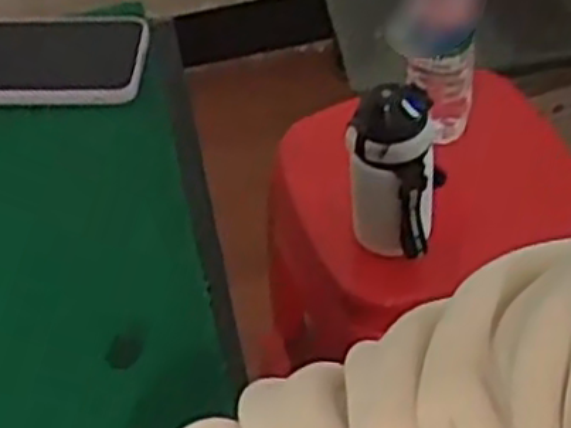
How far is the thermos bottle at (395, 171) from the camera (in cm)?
91.6
